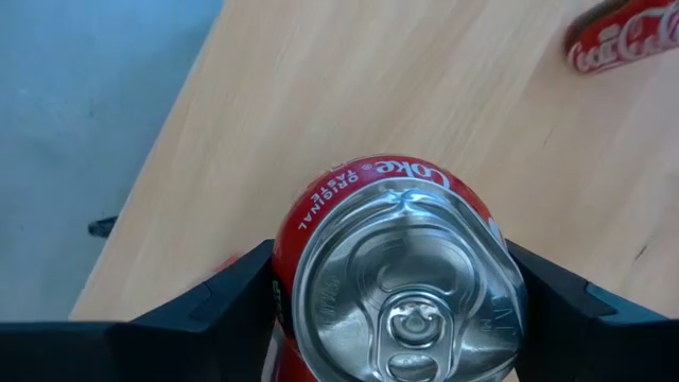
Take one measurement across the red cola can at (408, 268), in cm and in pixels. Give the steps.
Real size ≈ 5.7 cm
Endpoints: (273, 268), (517, 268)
Size in pixels = 517 - 273 = 244 px
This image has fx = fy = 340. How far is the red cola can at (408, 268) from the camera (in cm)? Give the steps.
Distance from the camera = focal length × real size / size in pixels = 340 × 5.7 / 244 = 7.9 cm
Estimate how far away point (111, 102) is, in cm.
107.9
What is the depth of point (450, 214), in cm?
7.7
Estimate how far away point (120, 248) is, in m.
0.23
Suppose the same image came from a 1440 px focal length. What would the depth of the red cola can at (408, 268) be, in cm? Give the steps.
Distance from the camera = focal length × real size / size in pixels = 1440 × 5.7 / 244 = 33.6 cm
